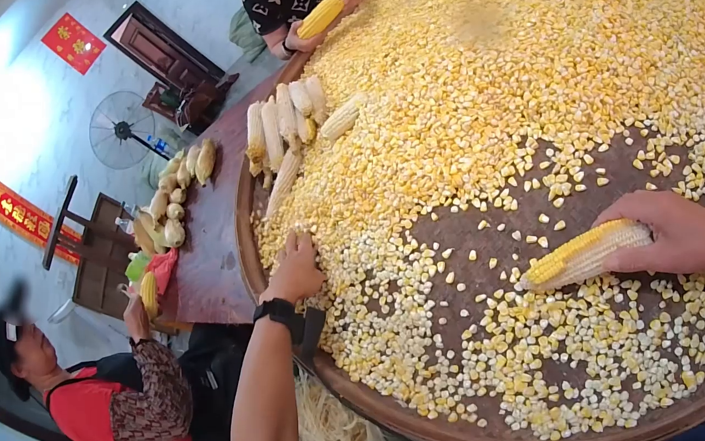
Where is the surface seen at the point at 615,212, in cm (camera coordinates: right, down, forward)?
(25.8, -0.1, 25.8)

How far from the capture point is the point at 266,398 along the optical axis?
1.025 feet

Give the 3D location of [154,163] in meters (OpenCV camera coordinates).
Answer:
(-2.024, -0.493, 2.933)

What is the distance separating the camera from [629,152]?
11.92 inches

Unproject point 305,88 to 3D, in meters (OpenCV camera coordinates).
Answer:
(-0.126, -0.318, 0.778)

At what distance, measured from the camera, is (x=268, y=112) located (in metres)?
0.77

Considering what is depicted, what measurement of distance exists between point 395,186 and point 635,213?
0.34m

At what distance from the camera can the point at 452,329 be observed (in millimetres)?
398

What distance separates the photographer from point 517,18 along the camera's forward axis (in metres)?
0.44

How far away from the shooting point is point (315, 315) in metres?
0.46

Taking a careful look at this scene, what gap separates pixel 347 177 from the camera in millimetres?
578

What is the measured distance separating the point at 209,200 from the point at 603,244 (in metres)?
1.12

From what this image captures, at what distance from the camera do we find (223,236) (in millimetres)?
917

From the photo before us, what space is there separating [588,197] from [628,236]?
0.295ft

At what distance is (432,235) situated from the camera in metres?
0.46

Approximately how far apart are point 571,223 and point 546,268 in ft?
0.27
